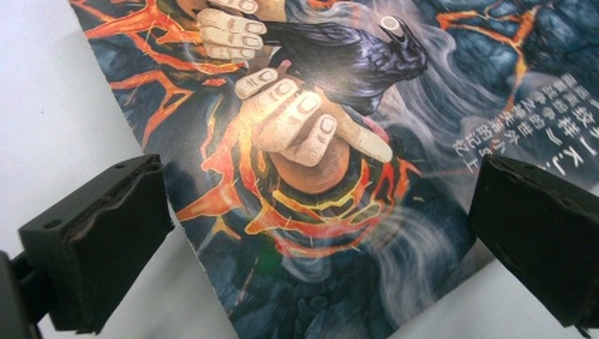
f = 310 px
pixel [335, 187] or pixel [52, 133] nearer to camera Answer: pixel [335, 187]
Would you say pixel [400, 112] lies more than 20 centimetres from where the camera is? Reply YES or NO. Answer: NO
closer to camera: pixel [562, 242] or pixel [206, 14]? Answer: pixel [562, 242]
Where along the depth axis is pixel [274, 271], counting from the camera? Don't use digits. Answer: eight centimetres
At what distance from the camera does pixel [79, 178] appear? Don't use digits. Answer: twelve centimetres
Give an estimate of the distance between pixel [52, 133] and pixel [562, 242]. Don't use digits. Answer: seventeen centimetres
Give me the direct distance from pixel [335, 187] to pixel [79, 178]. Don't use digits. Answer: ten centimetres
